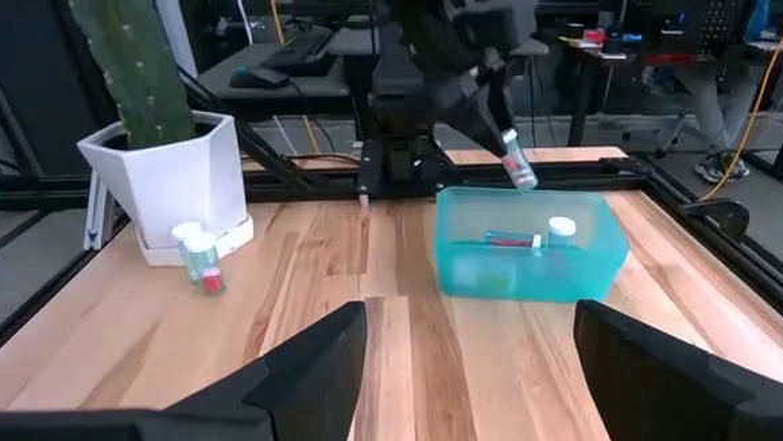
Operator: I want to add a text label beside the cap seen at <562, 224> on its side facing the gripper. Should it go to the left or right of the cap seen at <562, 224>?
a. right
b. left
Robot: b. left
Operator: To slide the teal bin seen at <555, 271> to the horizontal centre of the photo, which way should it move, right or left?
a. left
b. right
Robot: a. left
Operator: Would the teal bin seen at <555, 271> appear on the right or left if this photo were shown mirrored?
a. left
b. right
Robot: a. left
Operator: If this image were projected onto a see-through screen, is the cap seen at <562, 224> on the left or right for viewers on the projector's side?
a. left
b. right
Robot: b. right
